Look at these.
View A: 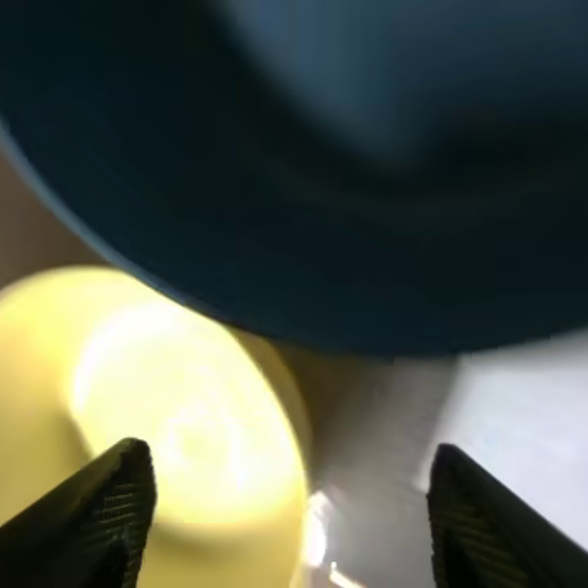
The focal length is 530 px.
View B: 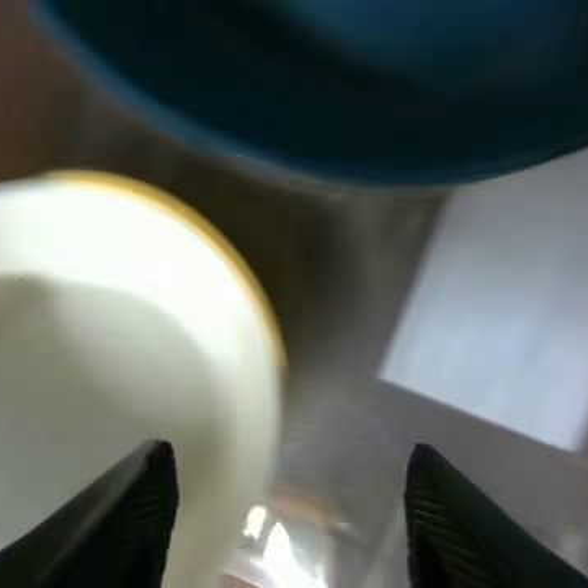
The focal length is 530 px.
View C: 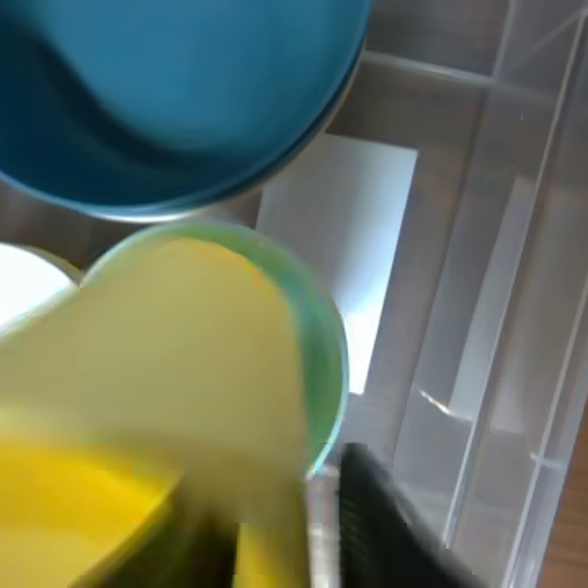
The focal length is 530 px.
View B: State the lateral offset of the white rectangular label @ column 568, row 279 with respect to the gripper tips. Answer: right 9.7 cm
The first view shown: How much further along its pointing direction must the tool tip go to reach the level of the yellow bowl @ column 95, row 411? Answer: 8.7 cm
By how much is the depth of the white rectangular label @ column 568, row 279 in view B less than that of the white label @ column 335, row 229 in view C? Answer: 8.6 cm
